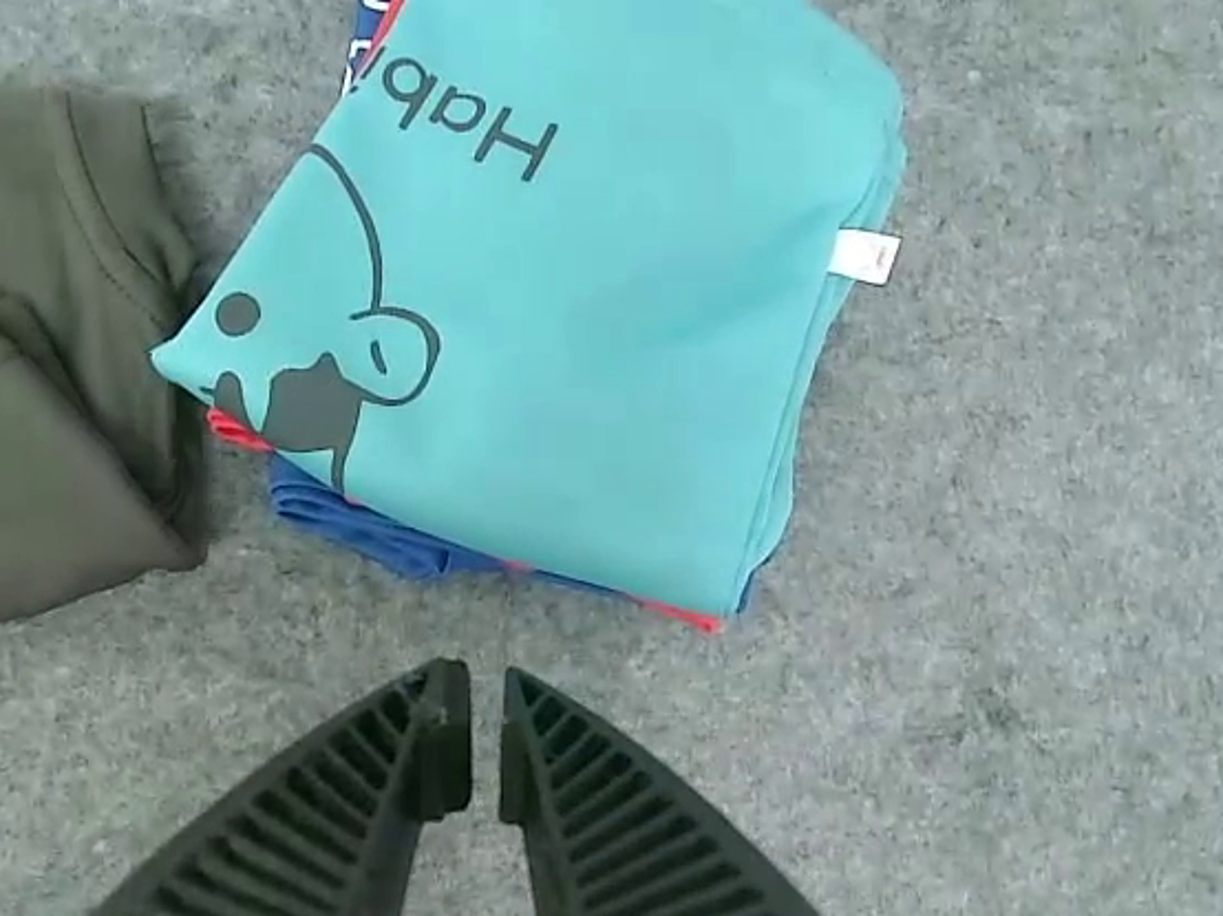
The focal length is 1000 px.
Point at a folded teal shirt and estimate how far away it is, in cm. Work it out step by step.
Pixel: (566, 290)
Endpoints: (294, 163), (812, 372)
Size in the image = sqrt((812 - 294)^2 + (372 - 163)^2) = 559 px
True size ≈ 13.4 cm
Depth = focal length * true size / size in the image = 1000 * 13.4 / 559 = 24.0 cm
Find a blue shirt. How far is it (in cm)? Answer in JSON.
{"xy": [356, 528], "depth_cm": 27.2}
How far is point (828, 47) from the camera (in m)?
0.25
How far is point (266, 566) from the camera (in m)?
0.28
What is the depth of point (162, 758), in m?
0.27
